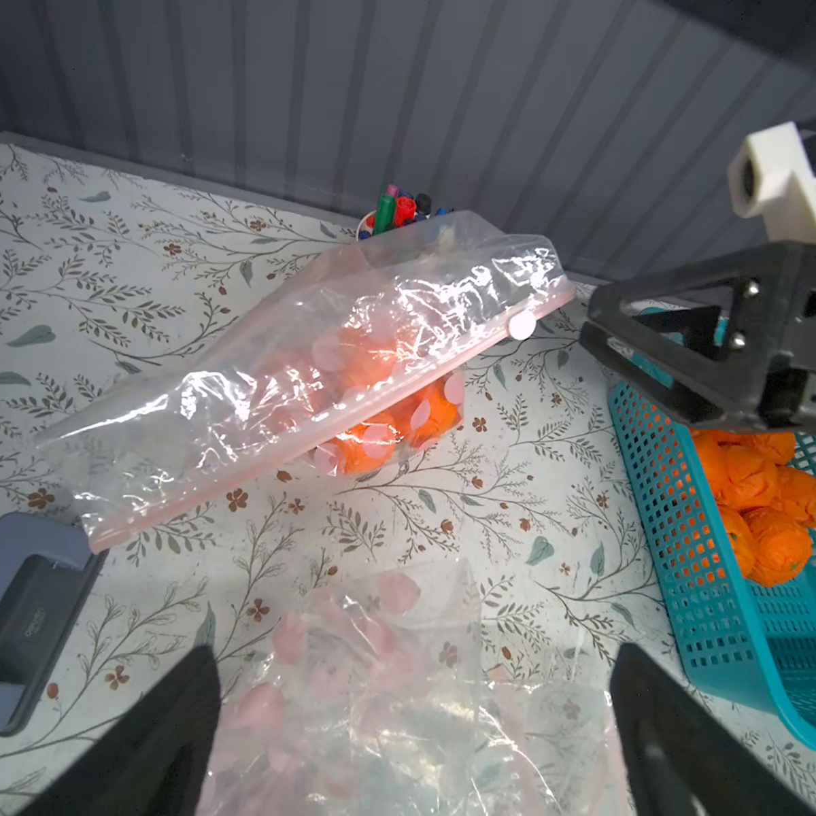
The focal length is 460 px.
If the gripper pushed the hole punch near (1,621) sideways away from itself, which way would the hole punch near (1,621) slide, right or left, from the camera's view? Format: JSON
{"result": "left"}
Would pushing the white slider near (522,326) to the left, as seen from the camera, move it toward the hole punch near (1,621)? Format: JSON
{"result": "yes"}
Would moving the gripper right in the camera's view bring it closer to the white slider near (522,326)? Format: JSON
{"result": "yes"}
